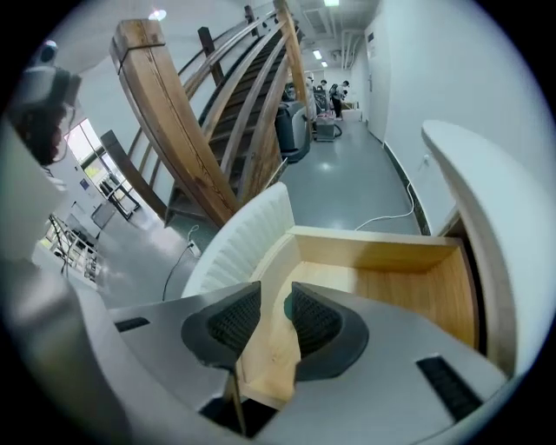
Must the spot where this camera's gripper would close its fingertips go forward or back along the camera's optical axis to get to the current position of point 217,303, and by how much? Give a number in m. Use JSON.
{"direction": "back", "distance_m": 0.041}

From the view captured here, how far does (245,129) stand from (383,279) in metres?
1.364

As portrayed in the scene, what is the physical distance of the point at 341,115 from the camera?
9.133 ft

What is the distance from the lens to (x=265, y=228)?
0.526ft

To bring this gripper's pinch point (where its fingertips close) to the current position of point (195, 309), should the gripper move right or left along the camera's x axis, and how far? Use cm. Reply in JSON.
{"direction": "left", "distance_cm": 3.7}

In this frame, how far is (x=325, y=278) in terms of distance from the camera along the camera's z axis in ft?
0.762

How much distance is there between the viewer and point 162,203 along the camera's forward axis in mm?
1406

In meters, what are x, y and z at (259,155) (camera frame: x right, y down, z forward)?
(-0.160, -0.574, 1.069)

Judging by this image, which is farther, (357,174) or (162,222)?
(162,222)

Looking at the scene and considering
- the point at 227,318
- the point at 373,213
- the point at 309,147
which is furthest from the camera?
the point at 309,147

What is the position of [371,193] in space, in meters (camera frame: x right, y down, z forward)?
(0.855, -0.250, 1.035)

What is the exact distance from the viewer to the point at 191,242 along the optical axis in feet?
3.567

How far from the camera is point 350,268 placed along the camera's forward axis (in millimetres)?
230

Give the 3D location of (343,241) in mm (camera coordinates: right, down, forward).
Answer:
(97, 30, 181)

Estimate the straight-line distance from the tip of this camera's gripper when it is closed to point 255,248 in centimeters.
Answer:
5.9

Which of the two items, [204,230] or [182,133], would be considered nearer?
[182,133]

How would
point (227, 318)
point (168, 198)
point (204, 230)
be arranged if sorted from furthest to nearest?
point (168, 198), point (204, 230), point (227, 318)

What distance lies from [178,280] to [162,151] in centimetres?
107.3

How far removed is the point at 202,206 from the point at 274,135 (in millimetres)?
1095

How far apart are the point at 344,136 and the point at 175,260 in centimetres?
316.0

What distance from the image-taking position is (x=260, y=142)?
1.044 metres

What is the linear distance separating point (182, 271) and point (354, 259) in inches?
52.18

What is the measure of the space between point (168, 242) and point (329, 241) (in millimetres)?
1720

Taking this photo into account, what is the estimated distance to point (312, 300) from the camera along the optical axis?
0.080 metres

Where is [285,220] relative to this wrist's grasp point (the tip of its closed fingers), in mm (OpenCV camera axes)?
(18, -54, 79)

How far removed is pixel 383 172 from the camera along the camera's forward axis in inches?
46.67

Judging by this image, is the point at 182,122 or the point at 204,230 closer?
the point at 182,122
